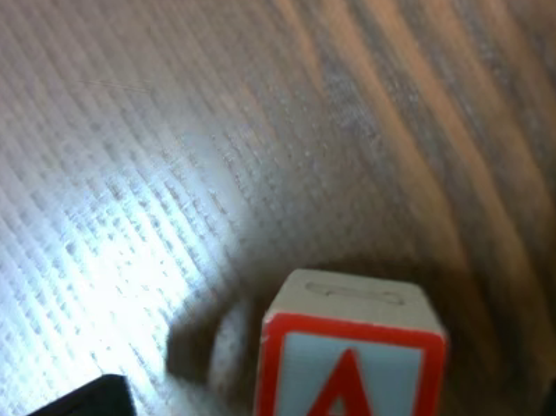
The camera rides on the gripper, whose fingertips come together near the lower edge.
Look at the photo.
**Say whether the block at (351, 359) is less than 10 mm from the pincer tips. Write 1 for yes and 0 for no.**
0

